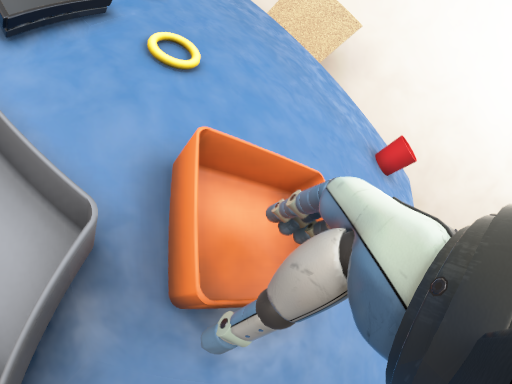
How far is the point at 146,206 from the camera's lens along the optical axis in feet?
0.548

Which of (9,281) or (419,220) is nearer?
(419,220)

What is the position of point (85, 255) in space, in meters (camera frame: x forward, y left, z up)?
(0.112, 0.096, -0.036)

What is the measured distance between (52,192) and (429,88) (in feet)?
6.258

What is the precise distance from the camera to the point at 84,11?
0.186m

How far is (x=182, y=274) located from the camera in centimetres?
13.0

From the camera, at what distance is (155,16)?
280 mm

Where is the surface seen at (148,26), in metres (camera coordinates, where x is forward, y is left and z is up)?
(0.260, 0.146, 0.226)

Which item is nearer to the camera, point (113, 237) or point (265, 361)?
point (113, 237)

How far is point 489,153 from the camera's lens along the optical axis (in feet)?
4.200

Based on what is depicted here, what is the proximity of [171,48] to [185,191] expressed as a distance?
227mm

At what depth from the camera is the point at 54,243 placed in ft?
0.366

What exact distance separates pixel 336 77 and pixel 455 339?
182.9 centimetres

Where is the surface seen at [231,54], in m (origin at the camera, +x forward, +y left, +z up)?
(0.353, 0.040, 0.222)

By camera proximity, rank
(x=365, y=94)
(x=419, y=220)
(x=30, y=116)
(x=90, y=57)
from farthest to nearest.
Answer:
(x=365, y=94) > (x=90, y=57) > (x=30, y=116) > (x=419, y=220)

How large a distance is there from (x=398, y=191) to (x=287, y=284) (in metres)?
0.641

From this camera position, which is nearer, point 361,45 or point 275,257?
point 275,257

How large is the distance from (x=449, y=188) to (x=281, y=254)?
2.106m

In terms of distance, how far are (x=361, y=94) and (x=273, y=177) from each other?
1652 mm

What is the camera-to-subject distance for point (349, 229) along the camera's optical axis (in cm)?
8.1

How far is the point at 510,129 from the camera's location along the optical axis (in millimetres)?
1089

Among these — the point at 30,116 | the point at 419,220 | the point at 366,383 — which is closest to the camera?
the point at 419,220

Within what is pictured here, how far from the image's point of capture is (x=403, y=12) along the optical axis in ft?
3.544
